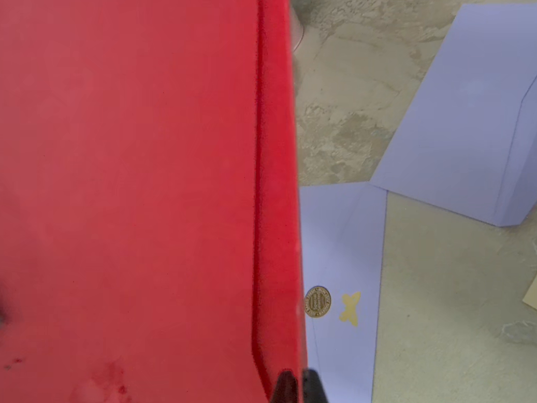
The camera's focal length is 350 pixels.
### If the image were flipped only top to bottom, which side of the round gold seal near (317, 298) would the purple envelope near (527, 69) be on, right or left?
Right.

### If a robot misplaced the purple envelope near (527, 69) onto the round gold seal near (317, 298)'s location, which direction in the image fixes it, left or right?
Right.

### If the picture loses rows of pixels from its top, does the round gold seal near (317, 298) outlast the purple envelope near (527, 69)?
Yes.

